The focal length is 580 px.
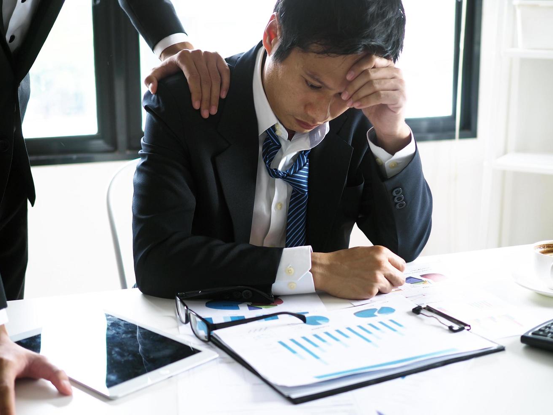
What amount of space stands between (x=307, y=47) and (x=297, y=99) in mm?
124

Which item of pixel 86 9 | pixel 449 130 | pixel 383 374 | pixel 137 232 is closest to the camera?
pixel 383 374

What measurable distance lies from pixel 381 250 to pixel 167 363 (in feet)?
1.74

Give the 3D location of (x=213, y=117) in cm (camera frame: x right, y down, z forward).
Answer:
(-15, -21, 137)

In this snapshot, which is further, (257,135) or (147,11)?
(147,11)

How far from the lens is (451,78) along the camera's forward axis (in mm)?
3010

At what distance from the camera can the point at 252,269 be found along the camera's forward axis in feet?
3.77

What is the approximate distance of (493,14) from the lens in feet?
9.22

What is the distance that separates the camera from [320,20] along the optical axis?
1217 millimetres

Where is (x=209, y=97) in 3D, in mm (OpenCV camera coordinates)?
(-159, -260, 1367)

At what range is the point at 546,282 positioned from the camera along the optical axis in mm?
1172

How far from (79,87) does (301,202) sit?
1497 millimetres

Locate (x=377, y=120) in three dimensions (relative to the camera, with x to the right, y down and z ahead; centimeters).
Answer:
(24, -21, 141)

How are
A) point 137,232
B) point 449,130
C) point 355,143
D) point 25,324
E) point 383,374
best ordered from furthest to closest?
point 449,130 → point 355,143 → point 137,232 → point 25,324 → point 383,374

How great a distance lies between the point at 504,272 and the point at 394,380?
59 centimetres

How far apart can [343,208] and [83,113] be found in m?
1.50

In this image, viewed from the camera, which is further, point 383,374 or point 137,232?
point 137,232

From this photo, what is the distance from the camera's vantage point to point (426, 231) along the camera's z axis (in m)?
1.46

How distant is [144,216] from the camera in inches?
48.8

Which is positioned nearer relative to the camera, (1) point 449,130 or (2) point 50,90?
(2) point 50,90

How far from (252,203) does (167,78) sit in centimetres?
37

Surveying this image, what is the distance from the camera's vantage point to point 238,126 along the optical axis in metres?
1.38

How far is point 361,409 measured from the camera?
767mm
